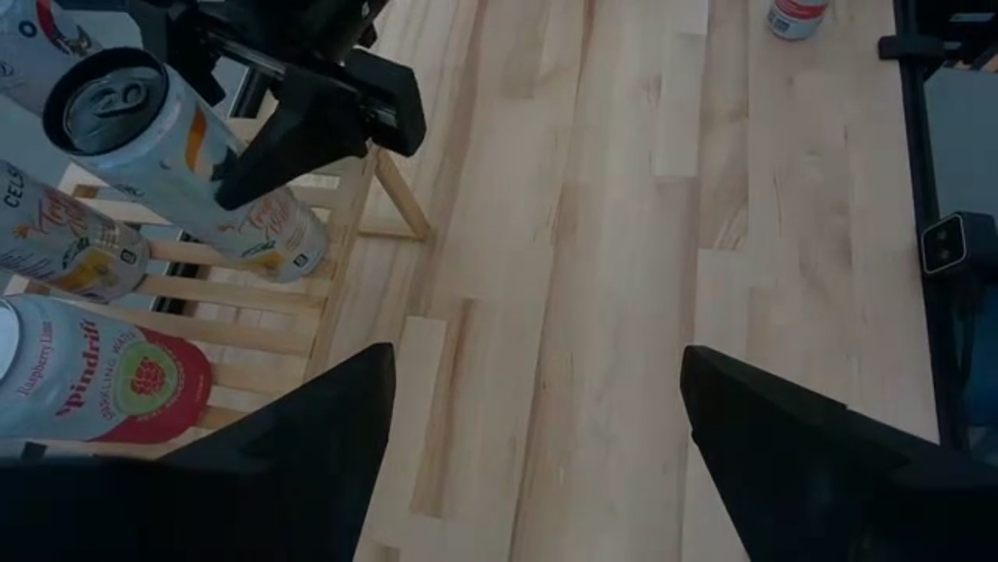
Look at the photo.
Input: Suppose the left side of the image were blacked out. Would the can near (130, 119) be hidden?
Output: yes
Input: With only the camera's flash lighting them and equally reflective surfaces, which should I tell someone will look brighter, the can near (130, 119) or the white canned beverage near (70, 248)?
Output: the can
Input: Which side of the image centre has room free of the can near (130, 119), right or left?
Output: right
